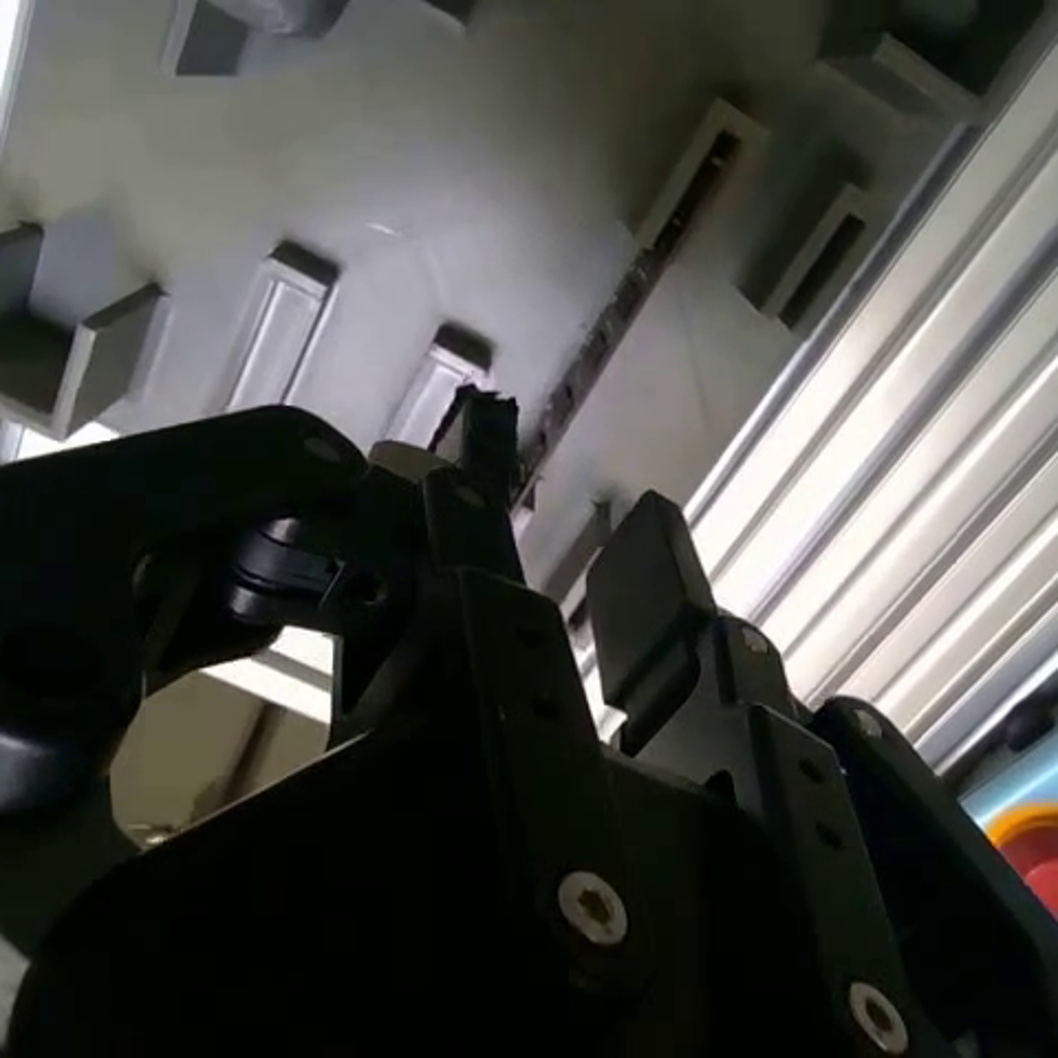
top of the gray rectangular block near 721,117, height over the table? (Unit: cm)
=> 2.7
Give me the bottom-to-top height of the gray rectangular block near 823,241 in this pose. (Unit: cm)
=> 2.7
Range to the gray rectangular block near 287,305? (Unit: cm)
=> 22.9
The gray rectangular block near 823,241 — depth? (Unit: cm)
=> 20.4
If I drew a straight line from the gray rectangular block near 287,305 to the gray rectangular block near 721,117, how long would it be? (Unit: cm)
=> 11.7
